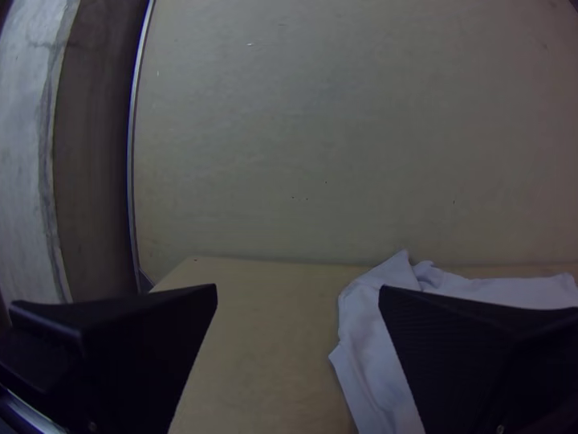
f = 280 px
How much distance separates the camera from the shirt located at (368, 337), in centimeters? Leave out the unit. 29.2
Could you estimate how far pixel (98, 411) is from the camera, in centimeters? Leave out the unit. 3.7
From this vantage point, how far off is pixel (228, 215), in centimeters? Leave out the unit. 58.4
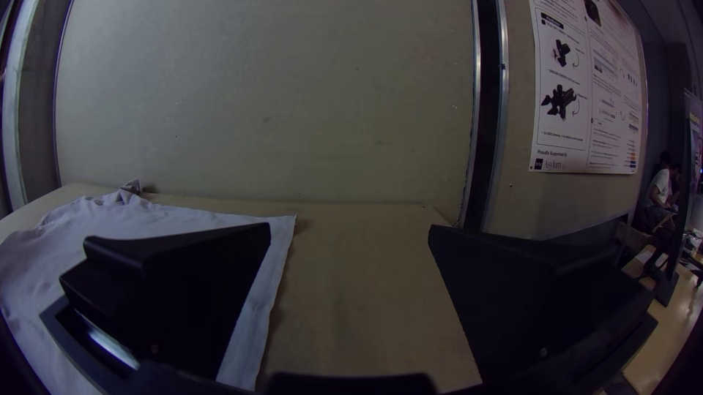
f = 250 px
How much distance separates the camera from the shirt located at (256, 322), in centimeters? Leave out the unit. 20.6
Could you estimate how far pixel (378, 270) is from the camera, in centimeters? Leave out the unit. 32.2
From this vantage point, how far off is pixel (311, 183), in centimeters? Leave out the unit. 56.7
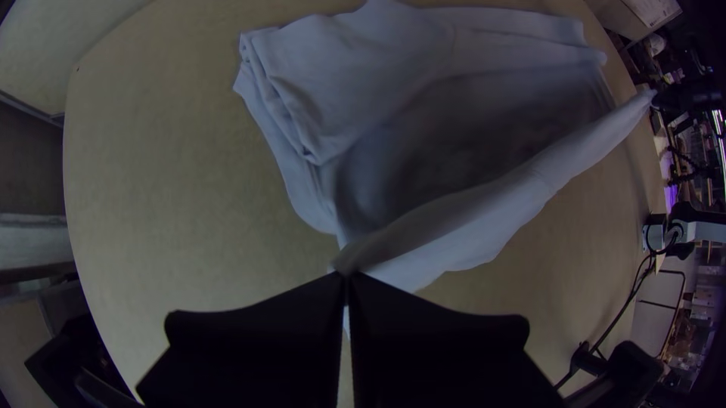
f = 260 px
How much distance separates the camera from pixel (215, 160), in centimeters? Leave out the unit. 21.0
Could you estimate how far pixel (442, 121) is from the camera, in centimeters? Leave out the unit. 22.4
From this vantage point, how far off is pixel (448, 10), in centimeters? Leave out the unit. 22.9
